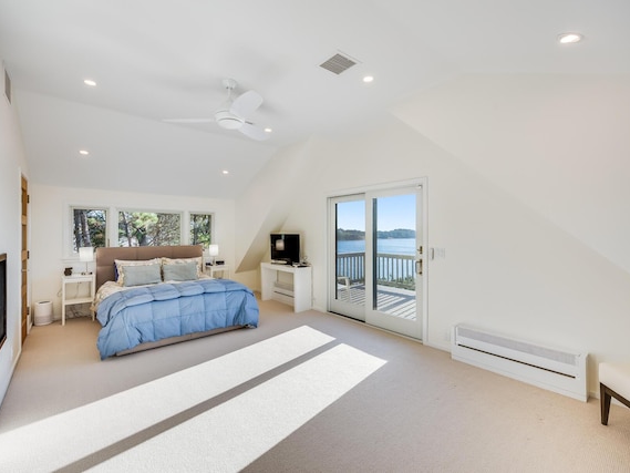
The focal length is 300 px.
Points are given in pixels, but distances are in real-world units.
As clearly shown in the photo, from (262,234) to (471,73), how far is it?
4.55 meters

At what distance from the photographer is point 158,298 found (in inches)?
143

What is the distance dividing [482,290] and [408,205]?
54.9 inches

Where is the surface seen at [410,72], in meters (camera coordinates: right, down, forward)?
(0.88, -1.51, 2.72)

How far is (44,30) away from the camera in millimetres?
2216

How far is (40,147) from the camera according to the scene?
403cm

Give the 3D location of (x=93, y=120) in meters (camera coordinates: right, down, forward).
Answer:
(-2.84, -1.49, 3.77)

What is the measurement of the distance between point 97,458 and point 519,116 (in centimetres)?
402

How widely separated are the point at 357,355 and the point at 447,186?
2.25m

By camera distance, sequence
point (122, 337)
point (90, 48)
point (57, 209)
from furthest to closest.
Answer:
point (57, 209) → point (122, 337) → point (90, 48)

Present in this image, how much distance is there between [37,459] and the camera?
6.07 feet

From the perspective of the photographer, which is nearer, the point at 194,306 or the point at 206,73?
the point at 206,73

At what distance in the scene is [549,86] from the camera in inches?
93.5

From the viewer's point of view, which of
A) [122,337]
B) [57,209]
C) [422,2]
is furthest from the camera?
[57,209]

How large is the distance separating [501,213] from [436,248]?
0.81 m

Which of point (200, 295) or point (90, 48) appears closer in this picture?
point (90, 48)

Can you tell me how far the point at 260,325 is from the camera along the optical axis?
4.51 m

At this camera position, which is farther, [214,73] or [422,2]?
[214,73]

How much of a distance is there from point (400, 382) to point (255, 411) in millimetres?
1362

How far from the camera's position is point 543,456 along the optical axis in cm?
187

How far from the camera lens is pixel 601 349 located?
99.7 inches

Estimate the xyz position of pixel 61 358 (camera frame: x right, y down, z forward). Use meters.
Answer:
(-2.85, 1.37, 3.31)

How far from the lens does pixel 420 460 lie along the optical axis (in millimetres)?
1857
